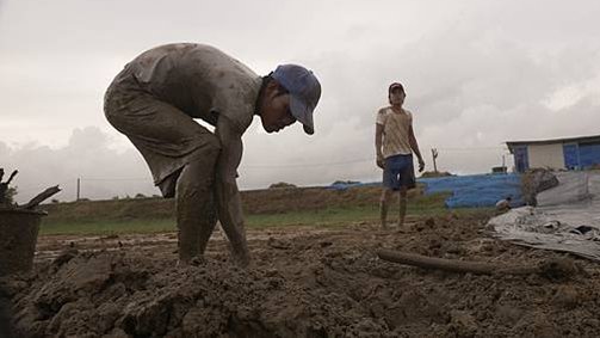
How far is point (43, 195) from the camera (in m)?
3.188
